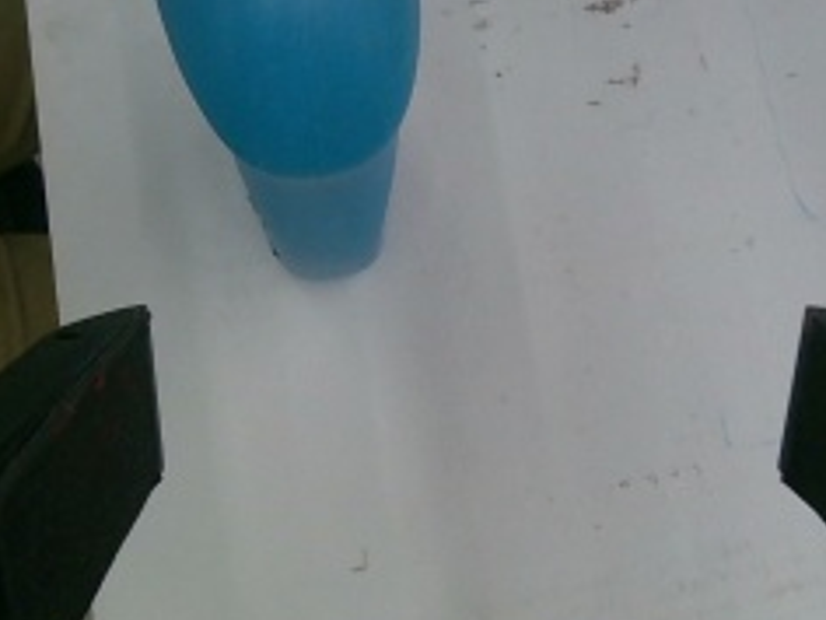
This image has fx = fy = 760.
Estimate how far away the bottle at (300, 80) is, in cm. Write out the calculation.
True span ≈ 4.5 cm
Endpoints: (187, 80), (414, 80)
Apparent span = 414 - 187 = 227 px
Depth = focal length × true span / apparent span = 760 × 4.5 / 227 = 15.1 cm
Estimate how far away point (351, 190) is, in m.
0.188
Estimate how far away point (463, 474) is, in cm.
29.4
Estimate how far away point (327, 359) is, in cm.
29.8
